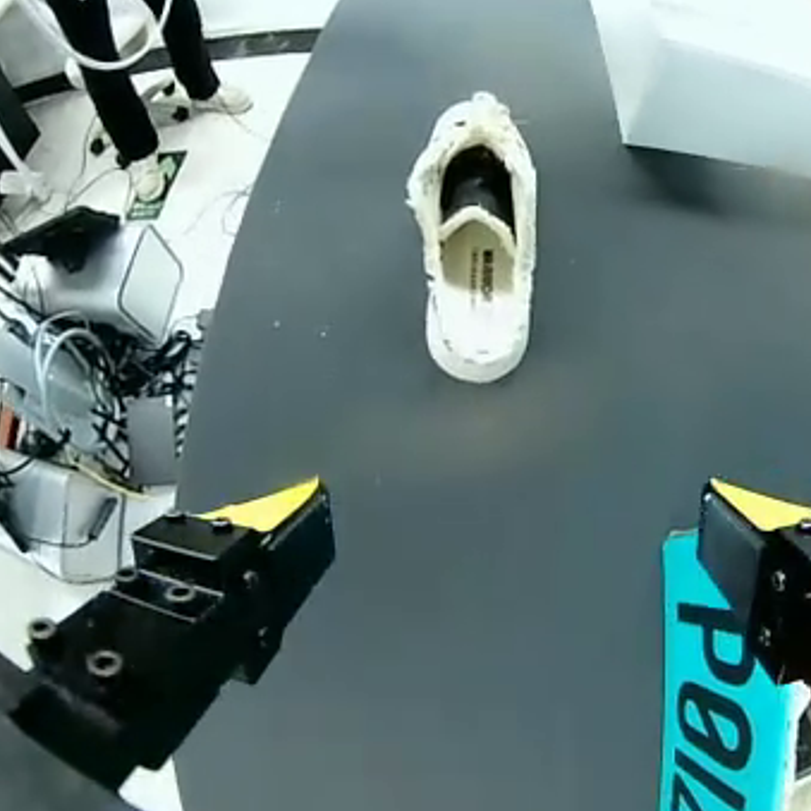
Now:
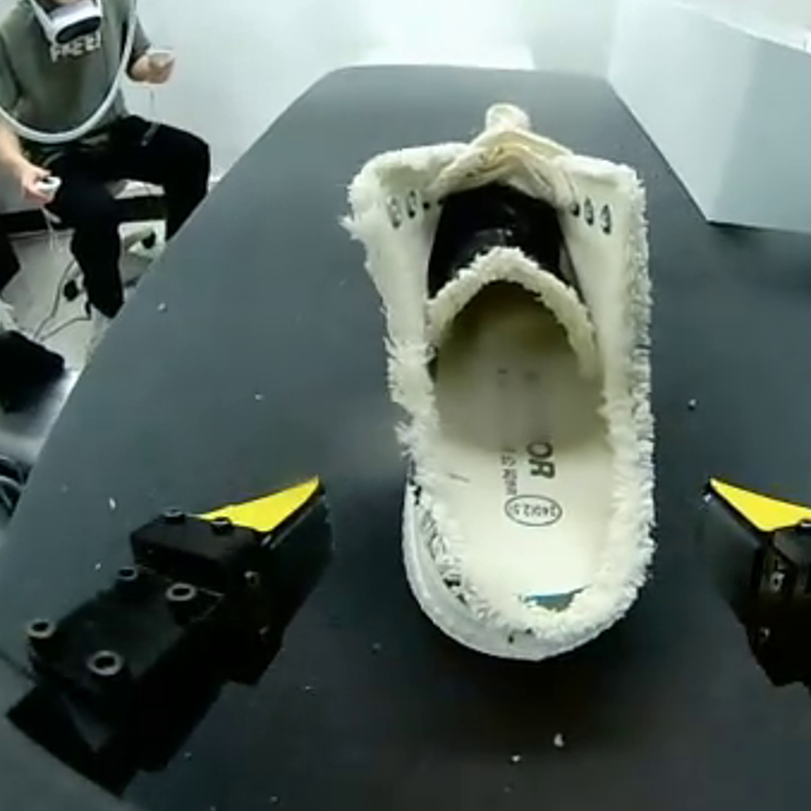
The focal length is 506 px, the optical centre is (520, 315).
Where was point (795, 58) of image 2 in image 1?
[694, 55]
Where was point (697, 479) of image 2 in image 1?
[570, 311]
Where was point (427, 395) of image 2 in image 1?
[443, 272]
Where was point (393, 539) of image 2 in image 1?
[424, 330]
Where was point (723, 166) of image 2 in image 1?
[637, 111]
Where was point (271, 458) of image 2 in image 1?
[364, 294]
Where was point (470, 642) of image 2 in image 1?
[456, 374]
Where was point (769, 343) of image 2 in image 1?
[637, 239]
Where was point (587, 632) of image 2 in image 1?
[499, 368]
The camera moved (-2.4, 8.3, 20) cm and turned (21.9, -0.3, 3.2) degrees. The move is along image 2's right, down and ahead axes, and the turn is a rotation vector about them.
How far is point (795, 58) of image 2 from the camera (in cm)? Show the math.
Match in image 1: (694, 55)
Lens distortion: too large to triangulate
Depth by eye ≈ 25.7 cm
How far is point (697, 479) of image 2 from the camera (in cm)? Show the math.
Match in image 1: (570, 311)
Lens distortion: too large to triangulate
Depth by eye ≈ 18.8 cm
